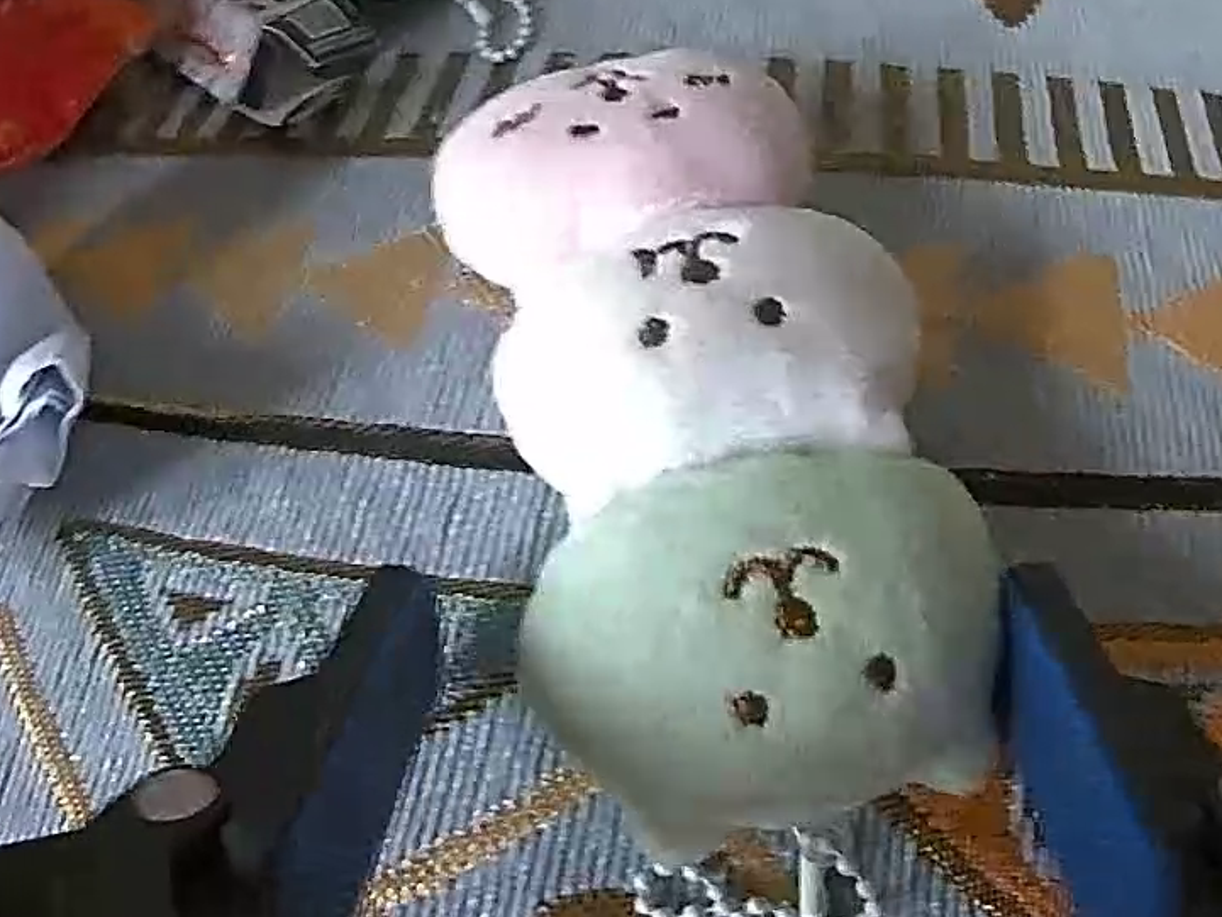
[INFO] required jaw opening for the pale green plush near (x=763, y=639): 5cm
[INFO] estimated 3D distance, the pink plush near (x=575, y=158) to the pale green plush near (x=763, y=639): 7cm
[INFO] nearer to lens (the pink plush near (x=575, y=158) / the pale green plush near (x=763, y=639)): the pale green plush
